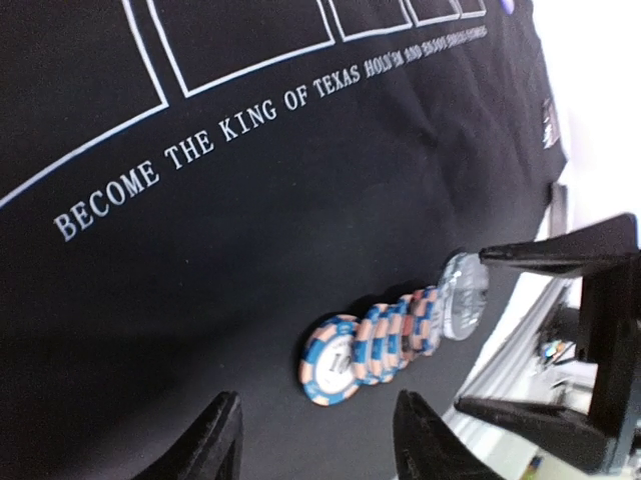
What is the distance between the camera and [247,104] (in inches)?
4.34

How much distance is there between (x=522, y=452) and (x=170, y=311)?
2.570ft

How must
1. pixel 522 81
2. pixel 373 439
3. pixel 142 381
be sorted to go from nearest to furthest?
pixel 142 381 < pixel 373 439 < pixel 522 81

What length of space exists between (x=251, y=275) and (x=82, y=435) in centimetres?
8.2

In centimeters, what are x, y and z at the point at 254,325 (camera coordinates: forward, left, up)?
(11.9, 2.3, -3.2)

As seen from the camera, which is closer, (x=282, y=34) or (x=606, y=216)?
(x=282, y=34)

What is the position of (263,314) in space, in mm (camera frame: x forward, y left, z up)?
(121, 20, -29)

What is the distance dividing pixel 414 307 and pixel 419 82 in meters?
0.12

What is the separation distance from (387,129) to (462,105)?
91 mm

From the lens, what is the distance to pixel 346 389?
14.4 cm

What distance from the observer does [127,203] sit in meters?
0.09

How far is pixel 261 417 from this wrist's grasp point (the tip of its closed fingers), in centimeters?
4.3

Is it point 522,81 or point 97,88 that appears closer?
point 97,88

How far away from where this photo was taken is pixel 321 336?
0.13 m

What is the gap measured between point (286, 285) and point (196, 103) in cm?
7.2

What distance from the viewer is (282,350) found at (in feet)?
0.42

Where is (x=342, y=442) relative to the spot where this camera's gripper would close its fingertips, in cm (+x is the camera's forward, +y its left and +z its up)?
(6.1, -1.2, -5.6)

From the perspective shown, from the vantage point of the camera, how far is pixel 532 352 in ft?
1.31

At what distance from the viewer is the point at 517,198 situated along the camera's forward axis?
0.949 ft

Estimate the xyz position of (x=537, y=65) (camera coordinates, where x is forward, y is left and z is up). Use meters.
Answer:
(0.361, -0.300, 0.233)

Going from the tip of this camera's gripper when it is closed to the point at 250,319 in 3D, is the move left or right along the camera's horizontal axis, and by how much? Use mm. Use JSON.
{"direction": "left", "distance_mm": 24}

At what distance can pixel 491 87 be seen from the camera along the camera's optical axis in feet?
0.80

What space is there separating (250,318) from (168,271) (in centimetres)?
3.5

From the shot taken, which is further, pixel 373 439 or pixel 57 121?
pixel 373 439

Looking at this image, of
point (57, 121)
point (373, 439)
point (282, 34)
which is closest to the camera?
point (57, 121)

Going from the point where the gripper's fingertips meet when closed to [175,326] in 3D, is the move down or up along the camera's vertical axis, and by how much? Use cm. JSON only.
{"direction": "up", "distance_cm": 2.3}

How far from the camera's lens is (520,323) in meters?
0.34
